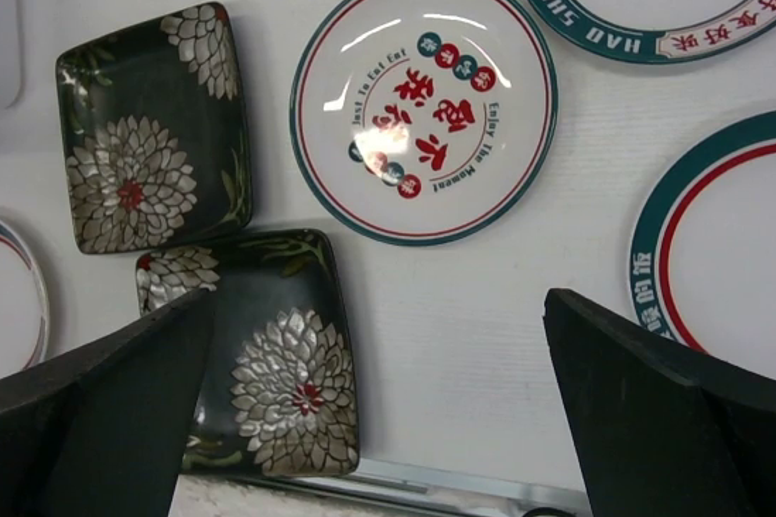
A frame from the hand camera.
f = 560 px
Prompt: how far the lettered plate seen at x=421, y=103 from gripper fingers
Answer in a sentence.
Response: The fingertips are 29.1 centimetres from the lettered plate seen at x=421, y=103.

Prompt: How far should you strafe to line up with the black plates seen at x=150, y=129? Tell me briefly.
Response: Approximately 20.0 centimetres to the left.

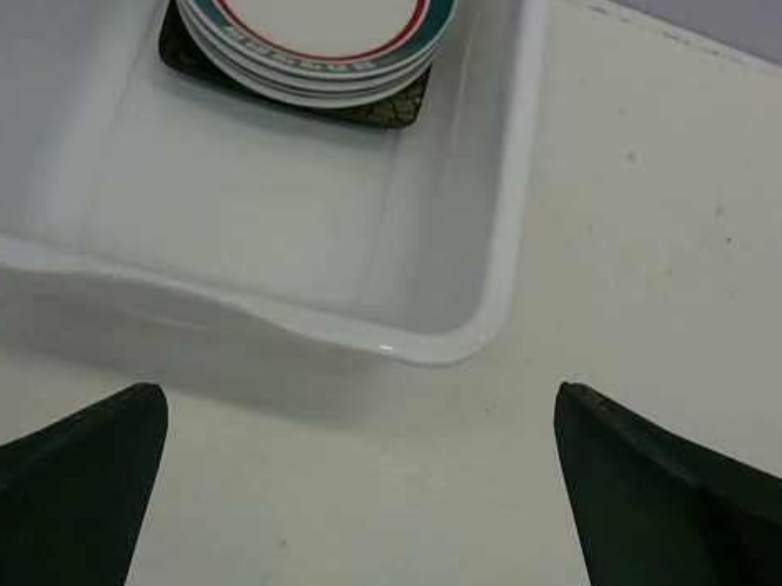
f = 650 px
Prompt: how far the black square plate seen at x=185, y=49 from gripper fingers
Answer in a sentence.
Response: The fingertips are 37.4 centimetres from the black square plate seen at x=185, y=49.

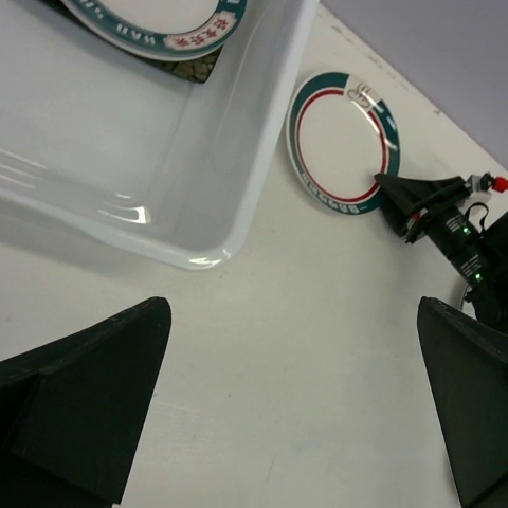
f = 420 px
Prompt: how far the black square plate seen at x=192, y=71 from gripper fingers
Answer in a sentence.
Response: The fingertips are 36.6 centimetres from the black square plate seen at x=192, y=71.

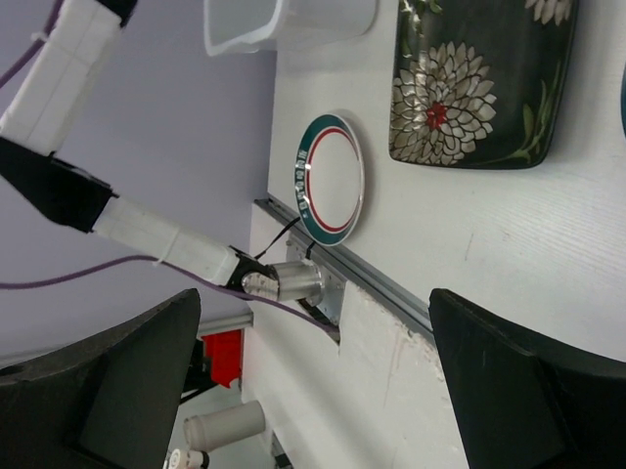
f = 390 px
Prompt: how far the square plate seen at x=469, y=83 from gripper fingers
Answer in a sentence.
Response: The fingertips are 31.1 centimetres from the square plate seen at x=469, y=83.

